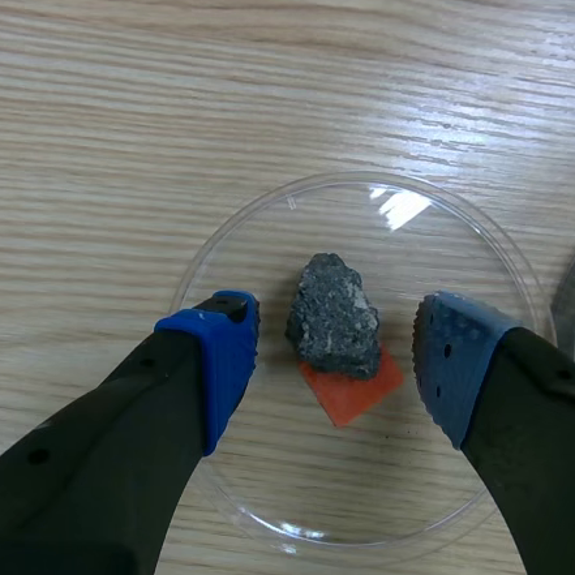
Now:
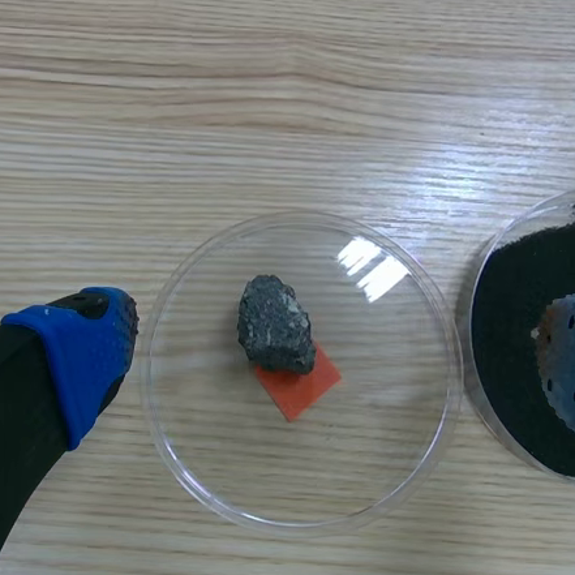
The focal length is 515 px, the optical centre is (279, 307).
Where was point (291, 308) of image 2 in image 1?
[358, 303]
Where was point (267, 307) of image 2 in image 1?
[329, 301]
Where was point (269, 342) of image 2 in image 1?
[329, 348]
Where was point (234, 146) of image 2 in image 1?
[289, 73]
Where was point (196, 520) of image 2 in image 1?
[221, 533]
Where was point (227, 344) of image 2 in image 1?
[267, 332]
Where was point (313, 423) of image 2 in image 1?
[365, 431]
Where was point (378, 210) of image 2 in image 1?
[468, 171]
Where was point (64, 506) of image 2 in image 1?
hidden
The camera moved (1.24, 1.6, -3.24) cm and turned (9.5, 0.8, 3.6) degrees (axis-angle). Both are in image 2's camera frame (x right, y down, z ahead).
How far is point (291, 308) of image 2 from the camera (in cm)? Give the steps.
Same point in image 1: (358, 303)
Lens distortion: small
Corrected for the turn = (358, 303) rotated by (-9.5, -0.8, -3.6) degrees = (354, 384)
Disparity in y = 384 - 308 = 76 px
Pixels from centre = 384 - 307 = 77 px
Depth = (focal length × move down - pixels from centre × move ahead) / disparity = (515 × 1.6 - 77 × (-3.24)) / 76 = (824 - (-249.48)) / 76 = 1073.48 / 76 = 14.1 cm
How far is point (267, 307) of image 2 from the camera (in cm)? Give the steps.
Same point in image 1: (329, 301)
Lens distortion: small
Corrected for the turn = (329, 301) rotated by (-9.5, -0.8, -3.6) degrees = (324, 384)
Disparity in y = 384 - 307 = 77 px
Pixels from centre = 384 - 307 = 77 px
Depth = (focal length × move down - pixels from centre × move ahead) / disparity = (515 × 1.6 - 77 × (-3.24)) / 77 = (824 - (-249.48)) / 77 = 1073.48 / 77 = 13.9 cm
